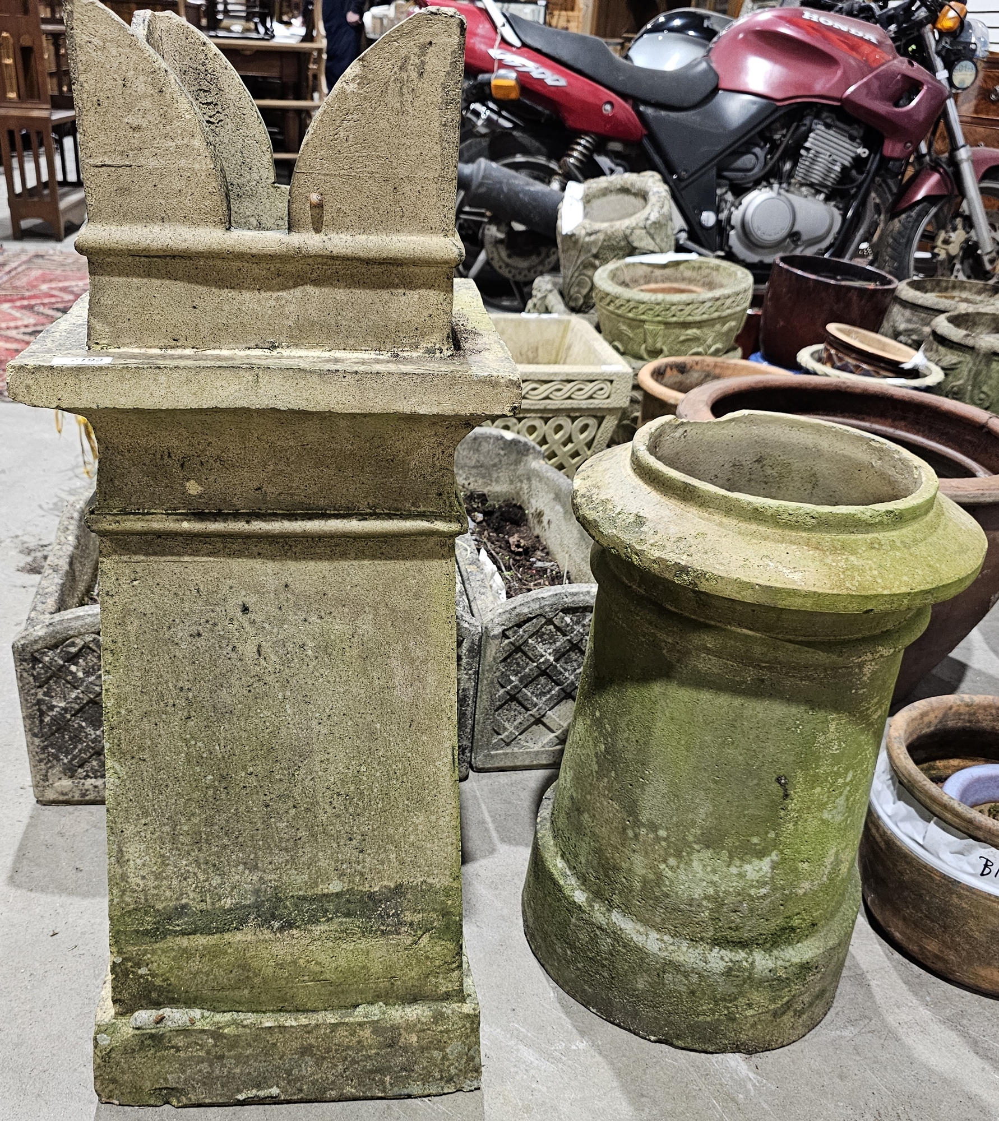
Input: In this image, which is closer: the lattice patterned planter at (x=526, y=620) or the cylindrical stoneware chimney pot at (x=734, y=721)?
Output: The nearer one is the cylindrical stoneware chimney pot.
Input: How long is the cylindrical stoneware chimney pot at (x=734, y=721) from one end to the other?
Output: My estimate is 2.3 feet.
